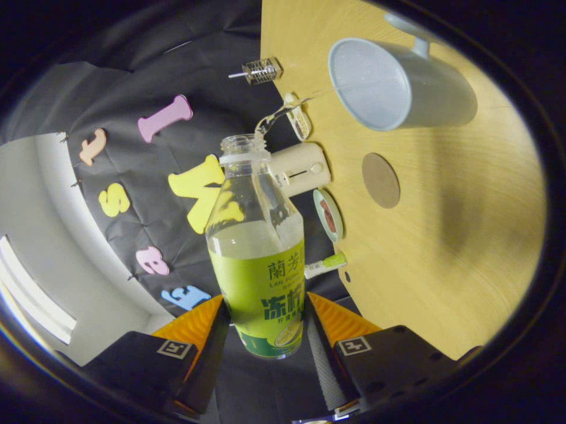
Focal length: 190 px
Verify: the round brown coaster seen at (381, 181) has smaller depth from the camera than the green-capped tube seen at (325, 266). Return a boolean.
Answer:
true
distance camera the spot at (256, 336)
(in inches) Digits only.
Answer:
4.2
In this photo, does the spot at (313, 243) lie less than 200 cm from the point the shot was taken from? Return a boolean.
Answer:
true
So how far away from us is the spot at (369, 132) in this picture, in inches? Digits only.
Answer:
11.1
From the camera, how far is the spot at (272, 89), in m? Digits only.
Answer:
0.625
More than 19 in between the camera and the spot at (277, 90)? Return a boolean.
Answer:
true
